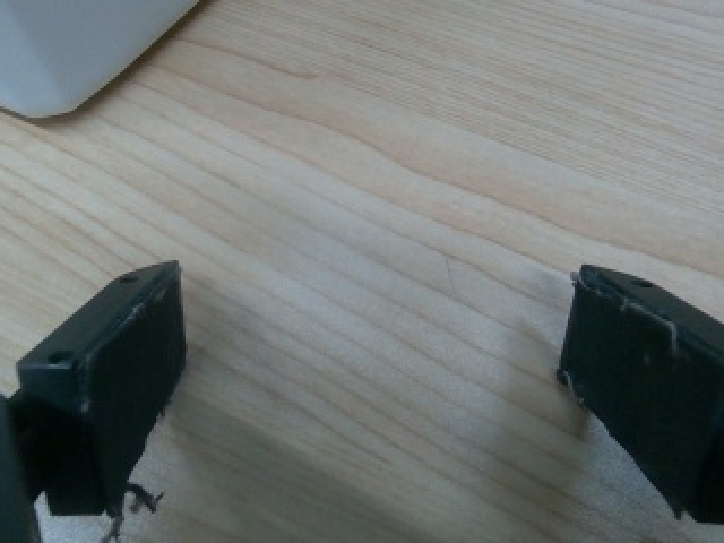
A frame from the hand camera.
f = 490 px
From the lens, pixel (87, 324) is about 6.4 cm away.
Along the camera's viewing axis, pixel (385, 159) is 12.9 cm out.
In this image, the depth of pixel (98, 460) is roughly 5.9 cm.
